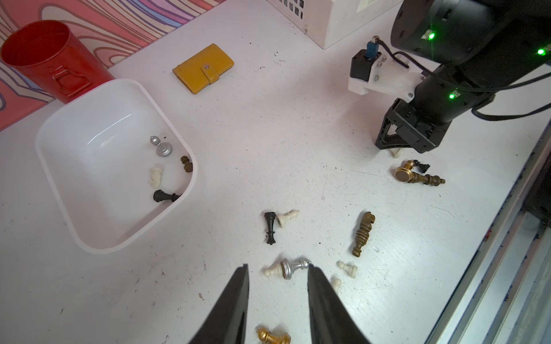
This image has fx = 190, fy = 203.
Operator: which is closer to the gripper's fingertips, the brass knight or the storage box located at x=74, y=191? give the object's name.
Robot: brass knight
Operator: What's the sideways direction that gets the gripper in line with the silver pawn?
Robot: left
Operator: Down or up in the picture: which way must the silver pawn go to end up at the brass knight?
Robot: down
Operator: Does a 0.4 m forward stroke of the gripper carry the fingertips past the silver pawn? (yes/no)
Robot: yes
